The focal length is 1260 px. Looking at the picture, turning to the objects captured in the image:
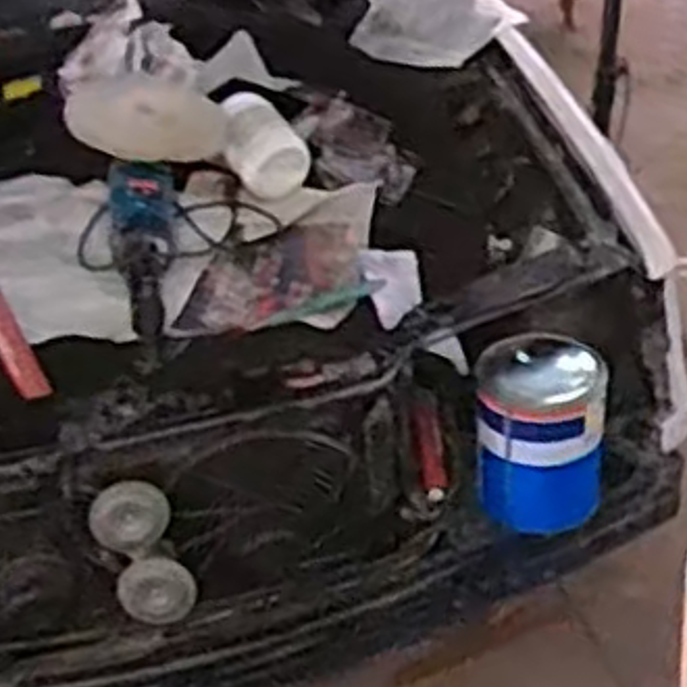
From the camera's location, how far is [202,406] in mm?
1540

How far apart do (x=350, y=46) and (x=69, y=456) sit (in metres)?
1.07

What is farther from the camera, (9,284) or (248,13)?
(248,13)

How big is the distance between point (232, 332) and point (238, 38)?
0.83m

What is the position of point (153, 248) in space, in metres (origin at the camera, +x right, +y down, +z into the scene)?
(-0.260, -0.129, 1.714)

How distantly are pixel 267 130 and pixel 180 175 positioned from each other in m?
0.16

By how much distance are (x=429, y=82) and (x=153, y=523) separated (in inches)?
40.38

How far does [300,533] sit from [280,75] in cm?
96.4

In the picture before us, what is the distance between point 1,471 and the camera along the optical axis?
1.51m

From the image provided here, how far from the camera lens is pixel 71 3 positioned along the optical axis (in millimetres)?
2607

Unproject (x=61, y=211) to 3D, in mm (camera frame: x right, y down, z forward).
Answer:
(-424, -199, 1881)

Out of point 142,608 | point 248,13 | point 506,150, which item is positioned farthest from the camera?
point 248,13

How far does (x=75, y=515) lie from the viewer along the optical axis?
1530mm

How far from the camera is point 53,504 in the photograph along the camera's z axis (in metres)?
1.52

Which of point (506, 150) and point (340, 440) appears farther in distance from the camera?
point (506, 150)

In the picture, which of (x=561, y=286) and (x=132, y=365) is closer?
(x=132, y=365)

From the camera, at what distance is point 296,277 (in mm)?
1814

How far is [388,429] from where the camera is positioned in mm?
1643

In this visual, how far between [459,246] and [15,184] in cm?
69.7

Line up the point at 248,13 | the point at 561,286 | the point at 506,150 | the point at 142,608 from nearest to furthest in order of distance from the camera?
the point at 142,608 → the point at 561,286 → the point at 506,150 → the point at 248,13

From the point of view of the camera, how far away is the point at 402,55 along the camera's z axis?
2.22 metres

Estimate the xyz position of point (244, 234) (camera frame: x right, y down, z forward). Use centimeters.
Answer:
(-14.6, -16.1, 185.9)

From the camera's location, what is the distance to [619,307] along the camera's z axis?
5.915 feet
